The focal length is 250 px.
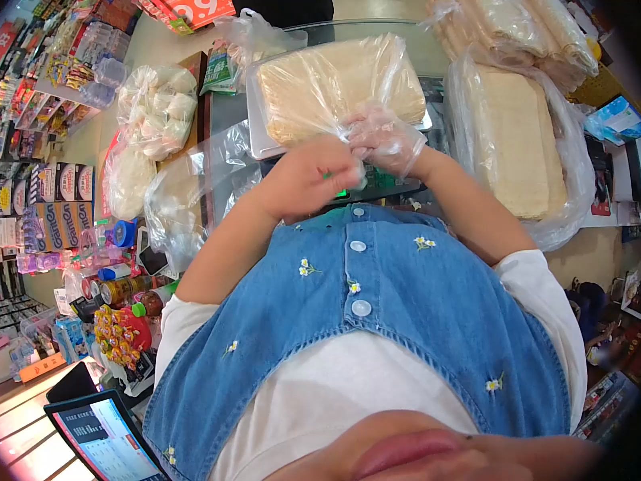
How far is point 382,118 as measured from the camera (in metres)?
0.310

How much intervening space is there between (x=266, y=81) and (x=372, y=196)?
1.007ft

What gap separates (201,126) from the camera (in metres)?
0.554

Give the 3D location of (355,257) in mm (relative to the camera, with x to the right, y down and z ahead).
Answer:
(37, 17, 254)

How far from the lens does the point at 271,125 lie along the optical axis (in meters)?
0.385

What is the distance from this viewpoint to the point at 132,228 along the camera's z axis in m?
0.552

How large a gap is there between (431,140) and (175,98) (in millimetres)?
658

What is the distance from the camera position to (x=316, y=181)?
0.257 m

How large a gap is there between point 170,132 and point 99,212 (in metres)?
0.532

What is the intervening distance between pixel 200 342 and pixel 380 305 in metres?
0.174

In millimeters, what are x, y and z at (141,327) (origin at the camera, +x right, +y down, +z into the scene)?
(-413, 209, 436)

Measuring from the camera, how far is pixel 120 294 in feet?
1.607

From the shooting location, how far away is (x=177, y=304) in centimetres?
28.7

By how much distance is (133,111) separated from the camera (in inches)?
16.65

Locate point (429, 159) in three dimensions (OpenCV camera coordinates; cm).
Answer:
(14.9, -10.7, 29.7)

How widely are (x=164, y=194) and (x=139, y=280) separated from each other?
0.271m

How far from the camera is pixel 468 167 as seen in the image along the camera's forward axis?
417 millimetres
